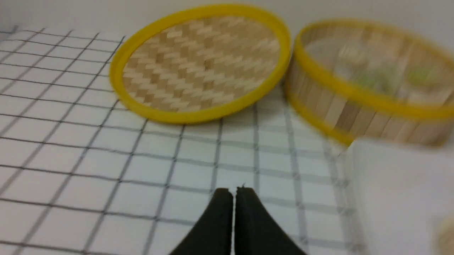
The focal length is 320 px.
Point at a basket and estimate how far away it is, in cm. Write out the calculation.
Pixel: (199, 64)
Edge pixels: (113, 87), (290, 41)
Apparent span = √((290 - 113)² + (87 - 41)²) = 183 px
Physical span ≈ 25.2 cm
Depth = focal length · physical span / apparent span = 320 · 25.2 / 183 = 44.1 cm
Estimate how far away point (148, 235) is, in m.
0.279
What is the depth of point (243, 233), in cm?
9.3
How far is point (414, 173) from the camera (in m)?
0.401
